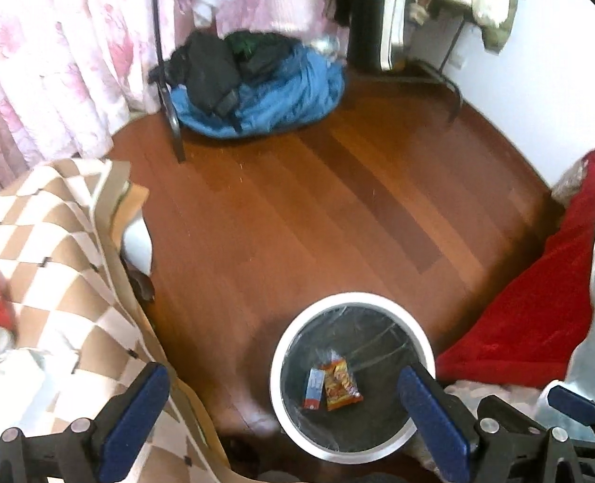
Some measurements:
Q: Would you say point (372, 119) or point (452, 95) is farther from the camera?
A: Point (452, 95)
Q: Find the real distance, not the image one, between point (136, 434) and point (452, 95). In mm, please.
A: 1990 mm
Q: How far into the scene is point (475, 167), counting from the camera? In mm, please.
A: 1117 mm
